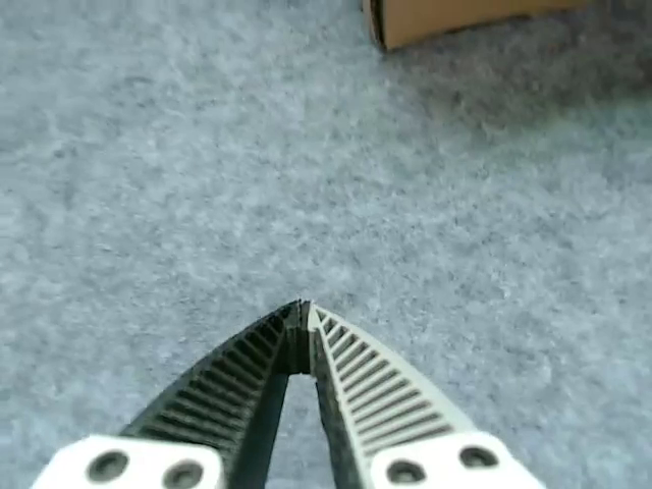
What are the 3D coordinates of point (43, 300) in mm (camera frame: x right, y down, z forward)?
(-100, 20, 163)

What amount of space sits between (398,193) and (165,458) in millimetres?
104

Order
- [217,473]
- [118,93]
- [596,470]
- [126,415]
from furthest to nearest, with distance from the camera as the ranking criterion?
[118,93]
[126,415]
[596,470]
[217,473]

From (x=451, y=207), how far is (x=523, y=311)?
38 millimetres

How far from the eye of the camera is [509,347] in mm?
137

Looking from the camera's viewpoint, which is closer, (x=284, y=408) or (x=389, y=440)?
(x=389, y=440)

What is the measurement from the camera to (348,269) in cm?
14.7

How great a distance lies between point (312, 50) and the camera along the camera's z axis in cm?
16.3

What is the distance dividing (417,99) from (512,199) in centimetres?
4.5

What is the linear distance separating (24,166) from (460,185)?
0.524 ft

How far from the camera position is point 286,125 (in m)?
0.159

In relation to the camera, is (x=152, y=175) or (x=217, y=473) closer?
(x=217, y=473)

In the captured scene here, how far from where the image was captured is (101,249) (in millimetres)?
163

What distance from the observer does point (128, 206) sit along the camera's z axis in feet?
0.537

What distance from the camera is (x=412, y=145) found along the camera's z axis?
150 mm

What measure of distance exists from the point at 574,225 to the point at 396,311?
59 mm

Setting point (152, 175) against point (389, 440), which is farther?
point (152, 175)

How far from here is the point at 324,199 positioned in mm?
152

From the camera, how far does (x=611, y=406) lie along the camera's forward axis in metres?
0.130

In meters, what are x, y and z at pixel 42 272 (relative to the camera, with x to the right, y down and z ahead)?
(-0.101, 0.010, 0.165)

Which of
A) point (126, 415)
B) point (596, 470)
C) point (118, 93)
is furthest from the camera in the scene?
point (118, 93)

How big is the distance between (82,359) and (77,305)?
0.061 ft

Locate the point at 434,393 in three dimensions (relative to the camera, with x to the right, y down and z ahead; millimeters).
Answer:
(21, 29, 90)
